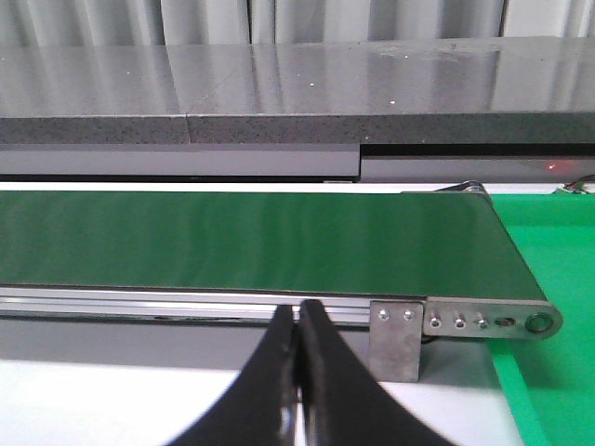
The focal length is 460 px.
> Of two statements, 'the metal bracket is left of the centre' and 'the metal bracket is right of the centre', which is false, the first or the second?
The first
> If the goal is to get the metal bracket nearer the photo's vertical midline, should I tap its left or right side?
Right
